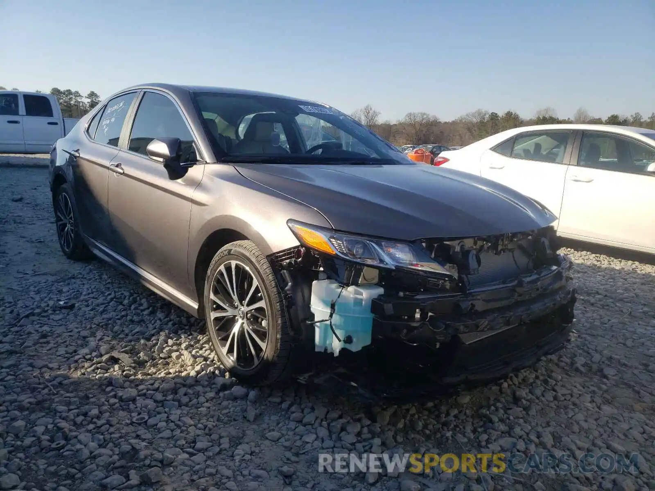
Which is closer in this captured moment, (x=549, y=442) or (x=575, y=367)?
(x=549, y=442)

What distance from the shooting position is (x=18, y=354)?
292 cm

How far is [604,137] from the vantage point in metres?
5.89

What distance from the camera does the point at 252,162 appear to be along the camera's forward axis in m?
2.90

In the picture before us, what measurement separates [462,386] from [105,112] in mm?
3813

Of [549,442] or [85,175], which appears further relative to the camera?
[85,175]

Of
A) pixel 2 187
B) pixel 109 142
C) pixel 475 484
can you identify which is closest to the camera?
pixel 475 484

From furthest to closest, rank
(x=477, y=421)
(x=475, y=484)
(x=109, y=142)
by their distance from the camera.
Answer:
(x=109, y=142), (x=477, y=421), (x=475, y=484)

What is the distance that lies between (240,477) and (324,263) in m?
0.94

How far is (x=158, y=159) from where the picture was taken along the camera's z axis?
3199 millimetres

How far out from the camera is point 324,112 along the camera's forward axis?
388 centimetres

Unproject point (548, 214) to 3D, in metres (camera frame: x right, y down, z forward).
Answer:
(1.31, -0.18, 2.95)

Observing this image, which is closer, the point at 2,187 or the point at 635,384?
the point at 635,384

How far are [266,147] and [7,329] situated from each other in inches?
81.1

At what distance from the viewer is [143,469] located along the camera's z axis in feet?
6.60

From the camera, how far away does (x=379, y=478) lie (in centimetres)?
204

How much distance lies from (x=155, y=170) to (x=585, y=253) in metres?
5.08

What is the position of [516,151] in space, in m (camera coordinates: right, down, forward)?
(2.49, -1.24, 6.54)

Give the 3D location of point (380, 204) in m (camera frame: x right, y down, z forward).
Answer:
(0.25, -0.20, 2.37)

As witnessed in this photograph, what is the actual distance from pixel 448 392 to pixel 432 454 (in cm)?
31

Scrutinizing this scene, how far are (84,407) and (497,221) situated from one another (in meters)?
2.21

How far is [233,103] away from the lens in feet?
11.1

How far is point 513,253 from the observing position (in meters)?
2.51
